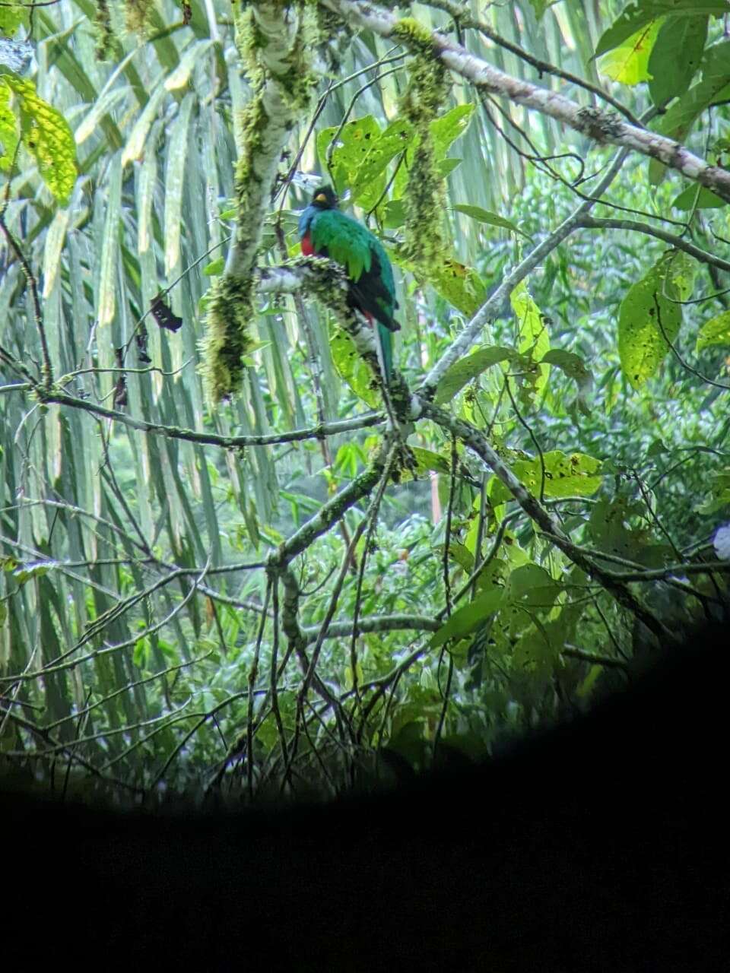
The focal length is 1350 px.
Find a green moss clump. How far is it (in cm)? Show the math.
Pixel: (424, 167)
Opposite edges: (401, 21), (424, 274)
Span in the image = sqrt((424 - 401)**2 + (274 - 21)**2) = 254 px
Real span ~ 41.4 cm
Distance = focal length * real span / span in the image = 1350 * 41.4 / 254 = 220.0 cm
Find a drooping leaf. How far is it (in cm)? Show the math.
Pixel: (653, 315)
Opposite edges: (629, 381), (677, 252)
Span in the image = sqrt((677 - 629)**2 + (381 - 252)**2) = 138 px
Real span ~ 22.7 cm
Distance = focal length * real span / span in the image = 1350 * 22.7 / 138 = 222.1 cm
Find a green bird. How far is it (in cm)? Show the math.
Pixel: (355, 264)
Opposite edges: (315, 194), (392, 369)
Span in the image = sqrt((392 - 315)**2 + (369 - 194)**2) = 191 px
Real span ~ 32.9 cm
Distance = focal length * real span / span in the image = 1350 * 32.9 / 191 = 232.5 cm
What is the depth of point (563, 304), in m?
2.601
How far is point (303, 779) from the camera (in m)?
2.073
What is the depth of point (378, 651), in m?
2.341
